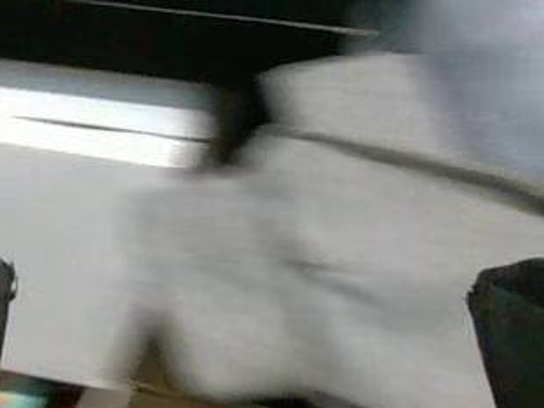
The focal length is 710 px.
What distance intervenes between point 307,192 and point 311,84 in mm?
42

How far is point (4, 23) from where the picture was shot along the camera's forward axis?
29.8cm

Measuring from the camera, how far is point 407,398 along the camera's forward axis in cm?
18.8

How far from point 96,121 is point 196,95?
0.05 m

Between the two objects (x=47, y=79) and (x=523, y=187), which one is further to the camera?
(x=47, y=79)

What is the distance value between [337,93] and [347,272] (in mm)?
90

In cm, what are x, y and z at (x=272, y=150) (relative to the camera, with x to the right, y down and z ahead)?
(-0.1, -2.1, 28.6)

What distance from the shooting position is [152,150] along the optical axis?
30.5cm

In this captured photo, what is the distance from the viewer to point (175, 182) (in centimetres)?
30.1

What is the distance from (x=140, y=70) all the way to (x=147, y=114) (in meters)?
0.02

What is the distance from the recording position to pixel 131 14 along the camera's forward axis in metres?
0.28

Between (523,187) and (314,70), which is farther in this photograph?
(314,70)

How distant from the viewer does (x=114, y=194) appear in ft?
1.02

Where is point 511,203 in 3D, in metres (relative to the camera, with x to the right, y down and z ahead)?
(0.072, 0.000, 0.227)

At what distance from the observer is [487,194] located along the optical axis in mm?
229

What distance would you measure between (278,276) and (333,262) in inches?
0.70

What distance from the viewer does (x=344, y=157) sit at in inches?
10.50

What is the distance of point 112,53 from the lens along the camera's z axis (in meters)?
0.29

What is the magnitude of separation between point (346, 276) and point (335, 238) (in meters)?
0.02

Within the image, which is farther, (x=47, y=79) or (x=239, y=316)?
(x=47, y=79)

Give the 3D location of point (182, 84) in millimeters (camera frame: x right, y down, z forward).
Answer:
(-39, -50, 302)
